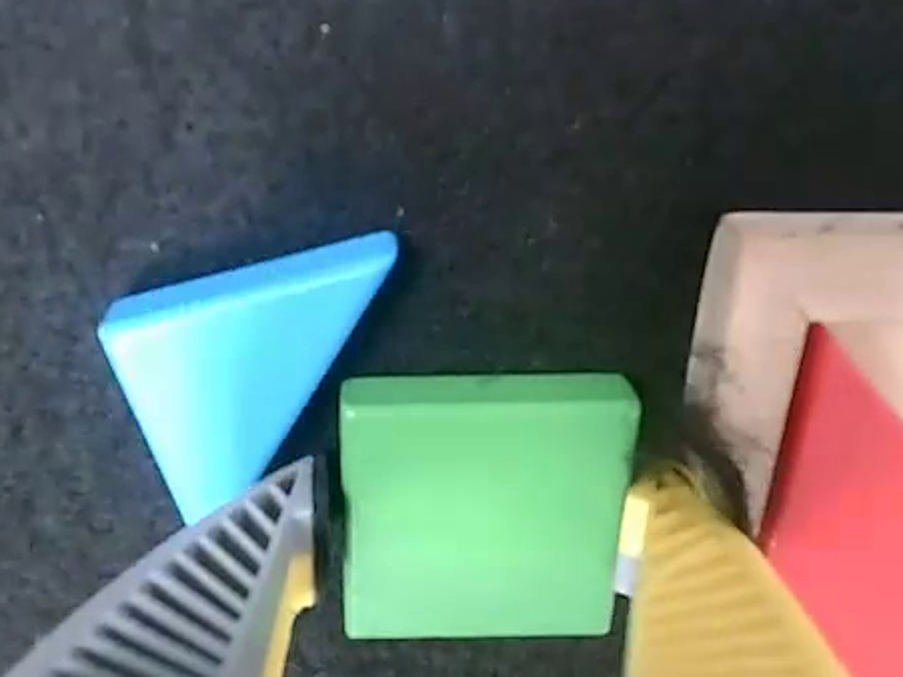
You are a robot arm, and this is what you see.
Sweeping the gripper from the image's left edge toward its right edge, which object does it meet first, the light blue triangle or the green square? the light blue triangle
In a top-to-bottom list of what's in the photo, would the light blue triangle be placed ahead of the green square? yes
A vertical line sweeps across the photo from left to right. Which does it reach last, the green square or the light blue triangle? the green square
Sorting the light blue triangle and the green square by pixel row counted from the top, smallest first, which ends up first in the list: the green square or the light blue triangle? the light blue triangle
